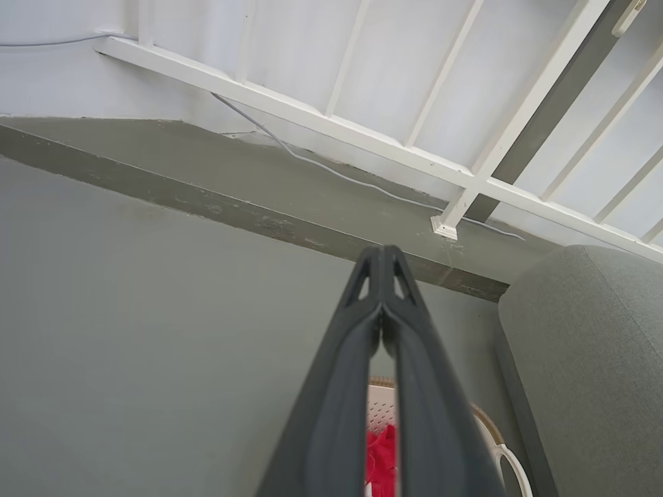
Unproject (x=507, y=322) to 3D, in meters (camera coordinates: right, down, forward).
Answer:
(0.344, 0.144, 0.631)

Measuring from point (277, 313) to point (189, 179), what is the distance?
0.33 metres

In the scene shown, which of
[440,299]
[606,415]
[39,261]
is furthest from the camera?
[440,299]

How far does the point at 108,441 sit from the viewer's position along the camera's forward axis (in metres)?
0.44

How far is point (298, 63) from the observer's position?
34.31 inches

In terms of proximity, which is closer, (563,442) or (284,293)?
(563,442)

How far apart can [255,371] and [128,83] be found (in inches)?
25.86

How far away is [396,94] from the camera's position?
0.90 meters

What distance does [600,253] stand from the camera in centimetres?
53.3

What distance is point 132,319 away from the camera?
554mm

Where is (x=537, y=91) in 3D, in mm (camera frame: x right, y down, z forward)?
(424, -325, 641)

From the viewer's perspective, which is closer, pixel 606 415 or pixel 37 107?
pixel 606 415

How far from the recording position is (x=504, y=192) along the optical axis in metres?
0.80

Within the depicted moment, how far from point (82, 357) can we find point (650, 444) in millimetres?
725

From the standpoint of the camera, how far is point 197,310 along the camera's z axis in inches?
23.63

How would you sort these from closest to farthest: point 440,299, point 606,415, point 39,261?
point 606,415 → point 39,261 → point 440,299

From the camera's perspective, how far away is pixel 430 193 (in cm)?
102.6

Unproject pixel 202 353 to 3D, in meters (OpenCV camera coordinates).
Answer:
(-0.196, 0.162, 0.550)

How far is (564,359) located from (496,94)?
2.375 ft

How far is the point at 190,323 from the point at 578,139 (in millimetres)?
1087

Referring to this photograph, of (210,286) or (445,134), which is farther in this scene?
(445,134)

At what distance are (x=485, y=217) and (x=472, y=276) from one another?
0.32m

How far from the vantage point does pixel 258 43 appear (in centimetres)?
84.4
